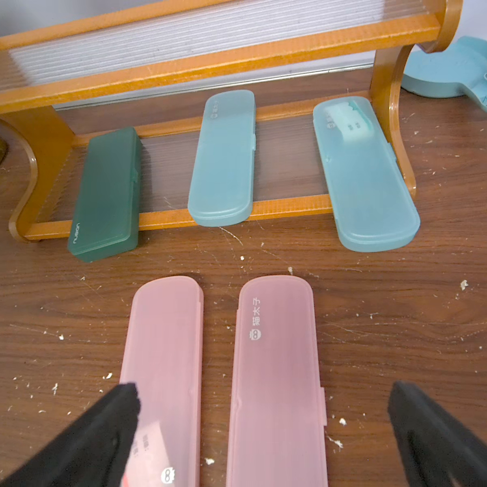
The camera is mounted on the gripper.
Please report the distance between the fingertips and the teal case at column 106, row 217.
(A) 14.3 centimetres
(B) 30.1 centimetres
B
